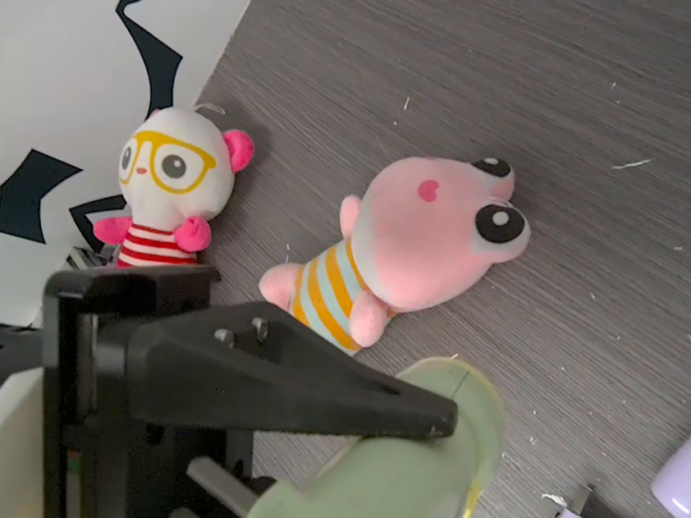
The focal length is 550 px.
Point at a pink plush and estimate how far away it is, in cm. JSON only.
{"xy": [432, 225], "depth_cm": 34.4}
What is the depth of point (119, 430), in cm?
13.4
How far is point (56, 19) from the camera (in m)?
0.539
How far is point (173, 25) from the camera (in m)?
0.615
